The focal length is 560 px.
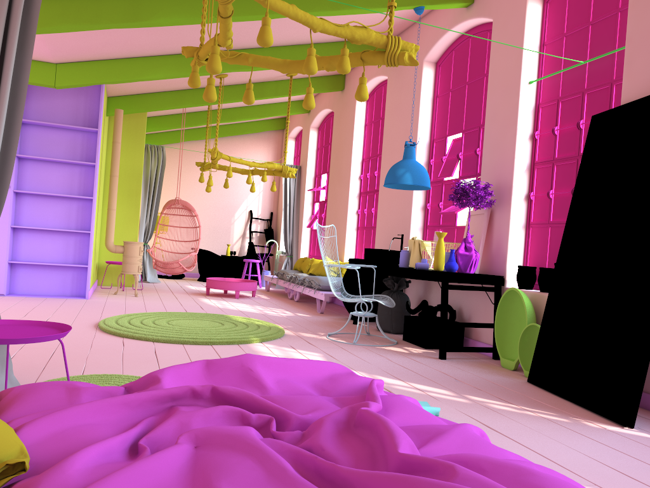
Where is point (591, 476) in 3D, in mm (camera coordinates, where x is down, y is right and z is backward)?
(1038, 1229, -2592)

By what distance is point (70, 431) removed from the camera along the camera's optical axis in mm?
1574

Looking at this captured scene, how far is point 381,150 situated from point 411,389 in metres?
5.68

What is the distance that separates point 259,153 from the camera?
14.0m

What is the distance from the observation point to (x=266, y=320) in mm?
7007

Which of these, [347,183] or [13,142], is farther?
[347,183]

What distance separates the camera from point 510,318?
5223 mm

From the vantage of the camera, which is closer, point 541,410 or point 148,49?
point 541,410

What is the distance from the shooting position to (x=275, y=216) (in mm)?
14186

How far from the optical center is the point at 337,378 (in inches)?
96.2

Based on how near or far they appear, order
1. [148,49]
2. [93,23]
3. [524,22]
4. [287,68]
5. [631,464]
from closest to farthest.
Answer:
[631,464]
[287,68]
[93,23]
[524,22]
[148,49]

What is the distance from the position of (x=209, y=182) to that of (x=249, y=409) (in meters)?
7.47

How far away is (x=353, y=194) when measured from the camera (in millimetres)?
9660

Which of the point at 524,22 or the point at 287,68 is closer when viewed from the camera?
the point at 287,68

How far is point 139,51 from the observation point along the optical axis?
6925 millimetres

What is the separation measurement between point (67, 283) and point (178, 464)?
23.7 ft

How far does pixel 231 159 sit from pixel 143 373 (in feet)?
18.1

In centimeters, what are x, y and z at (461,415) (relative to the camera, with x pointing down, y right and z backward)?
(101, 83, -342)

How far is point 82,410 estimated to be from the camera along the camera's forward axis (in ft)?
5.40

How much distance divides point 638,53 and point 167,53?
538cm

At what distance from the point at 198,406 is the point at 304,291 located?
279 inches

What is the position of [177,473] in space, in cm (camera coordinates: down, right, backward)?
(55, -36, -138)

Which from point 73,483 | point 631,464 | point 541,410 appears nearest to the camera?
point 73,483
